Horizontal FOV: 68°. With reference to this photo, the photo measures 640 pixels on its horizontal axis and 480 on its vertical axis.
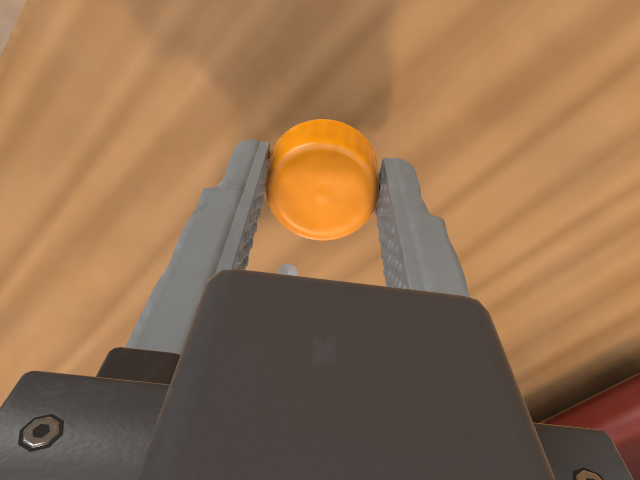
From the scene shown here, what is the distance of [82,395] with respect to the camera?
0.060 m

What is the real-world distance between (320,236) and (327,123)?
0.038 meters

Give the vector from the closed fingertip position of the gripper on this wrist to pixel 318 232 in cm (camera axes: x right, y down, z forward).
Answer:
(-0.2, 2.2, -0.2)

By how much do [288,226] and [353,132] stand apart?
39mm

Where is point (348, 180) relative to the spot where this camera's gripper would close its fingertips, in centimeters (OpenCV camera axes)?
(0.8, 0.5, -1.4)

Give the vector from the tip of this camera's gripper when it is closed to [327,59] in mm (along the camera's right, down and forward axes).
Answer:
(2, -47, 20)

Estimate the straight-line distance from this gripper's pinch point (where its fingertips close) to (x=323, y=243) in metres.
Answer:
0.074

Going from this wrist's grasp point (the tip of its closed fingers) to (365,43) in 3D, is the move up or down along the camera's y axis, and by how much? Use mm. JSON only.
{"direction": "up", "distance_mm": 52}

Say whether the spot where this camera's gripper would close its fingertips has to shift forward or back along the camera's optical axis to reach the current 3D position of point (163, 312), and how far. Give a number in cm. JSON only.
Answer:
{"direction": "back", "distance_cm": 7.9}

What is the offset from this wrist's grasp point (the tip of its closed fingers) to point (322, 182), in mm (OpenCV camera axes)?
(-1, 6, -13)

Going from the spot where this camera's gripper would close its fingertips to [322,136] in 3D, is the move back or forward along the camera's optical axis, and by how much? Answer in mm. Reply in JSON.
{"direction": "back", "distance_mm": 19}

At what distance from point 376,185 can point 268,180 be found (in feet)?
0.116

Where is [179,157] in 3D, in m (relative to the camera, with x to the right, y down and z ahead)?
(-0.063, -0.037, 0.212)

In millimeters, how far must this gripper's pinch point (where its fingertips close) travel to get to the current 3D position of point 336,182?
15

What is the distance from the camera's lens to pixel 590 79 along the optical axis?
18.8 cm

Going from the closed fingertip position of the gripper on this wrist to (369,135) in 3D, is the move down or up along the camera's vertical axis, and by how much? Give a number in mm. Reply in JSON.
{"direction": "up", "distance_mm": 21}

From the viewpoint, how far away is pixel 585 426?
0.883 feet

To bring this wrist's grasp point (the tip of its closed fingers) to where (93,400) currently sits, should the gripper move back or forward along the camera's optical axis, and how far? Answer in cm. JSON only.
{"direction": "back", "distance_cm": 10.7}

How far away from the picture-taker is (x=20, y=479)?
5.1cm

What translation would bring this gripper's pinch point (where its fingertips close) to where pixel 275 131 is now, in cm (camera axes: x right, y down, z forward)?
(-2.1, -2.3, 3.7)
